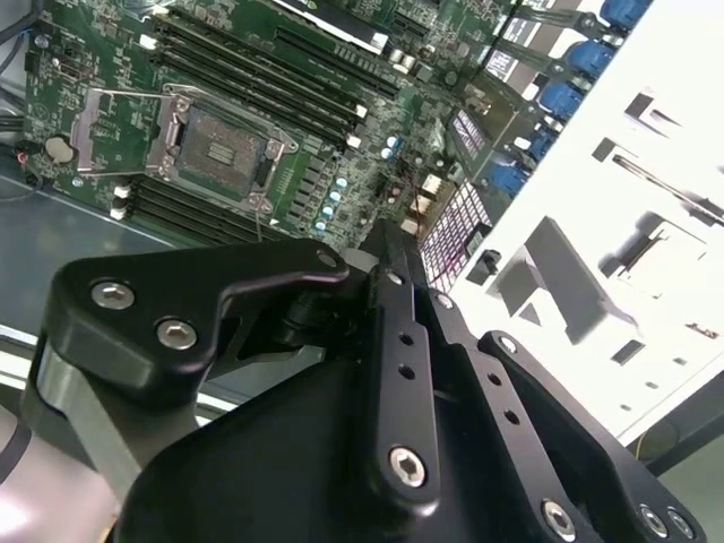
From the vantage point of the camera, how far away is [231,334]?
94mm

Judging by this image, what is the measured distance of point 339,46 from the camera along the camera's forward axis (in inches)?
11.79

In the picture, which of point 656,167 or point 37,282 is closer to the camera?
point 37,282

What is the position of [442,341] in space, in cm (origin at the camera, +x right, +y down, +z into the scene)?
(2.0, 1.7, 10.7)

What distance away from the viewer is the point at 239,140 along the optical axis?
33.4cm

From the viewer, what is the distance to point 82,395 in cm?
6.8

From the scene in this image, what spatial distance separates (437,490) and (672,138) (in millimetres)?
378

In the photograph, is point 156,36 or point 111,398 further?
point 156,36

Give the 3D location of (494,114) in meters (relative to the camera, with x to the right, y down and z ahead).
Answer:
(0.072, -0.082, 0.238)

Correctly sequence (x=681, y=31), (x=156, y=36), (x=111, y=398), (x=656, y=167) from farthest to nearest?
(x=656, y=167)
(x=156, y=36)
(x=681, y=31)
(x=111, y=398)

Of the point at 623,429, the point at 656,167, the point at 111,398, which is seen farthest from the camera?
the point at 623,429

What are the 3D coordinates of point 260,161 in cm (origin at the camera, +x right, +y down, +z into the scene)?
(-7.6, -8.2, 34.1)

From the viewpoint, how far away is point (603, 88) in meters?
0.17

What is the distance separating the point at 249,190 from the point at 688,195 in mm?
353

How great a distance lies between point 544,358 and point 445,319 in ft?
1.29

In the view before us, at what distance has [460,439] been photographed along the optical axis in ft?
0.27

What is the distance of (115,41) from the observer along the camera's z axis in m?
0.30

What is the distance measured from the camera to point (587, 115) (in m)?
0.17

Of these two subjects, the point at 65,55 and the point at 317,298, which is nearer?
the point at 317,298

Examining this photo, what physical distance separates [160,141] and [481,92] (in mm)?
231

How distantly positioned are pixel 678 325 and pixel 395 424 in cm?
48.0

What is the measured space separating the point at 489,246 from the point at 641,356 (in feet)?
1.17

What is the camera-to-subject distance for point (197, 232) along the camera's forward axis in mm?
378
